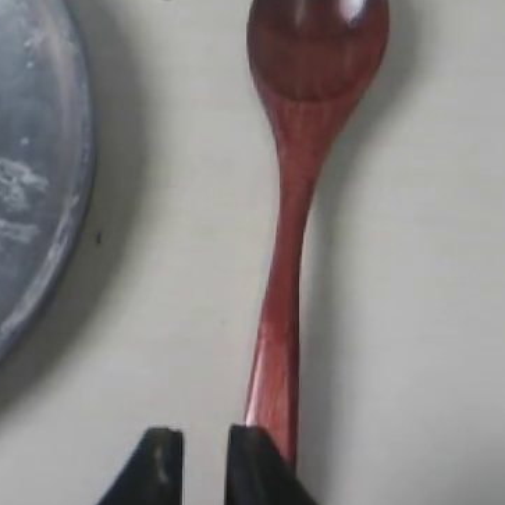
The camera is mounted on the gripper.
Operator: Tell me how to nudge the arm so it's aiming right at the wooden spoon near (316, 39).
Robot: Right 3.2cm; up 7.1cm
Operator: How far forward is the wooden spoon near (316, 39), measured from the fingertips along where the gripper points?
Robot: 11.0cm
